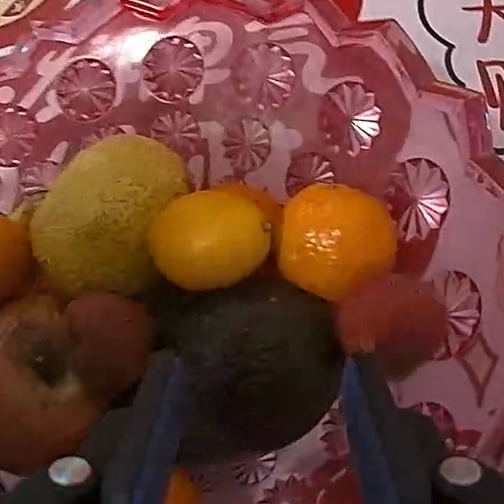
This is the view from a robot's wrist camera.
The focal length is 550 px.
> 20 millimeters wide hole, the red lychee at 390,319 pass or not
(yes/no)
no
> How distant is the dark lychee at 107,334 from the red apple at 28,377?
Approximately 34 millimeters.
> Please determine how far apart the dark avocado at 250,351 and the red lychee at 390,319 are.
Looks like 41 millimeters.
> Report the depth value at the dark lychee at 107,334.
Looks like 158 millimeters.
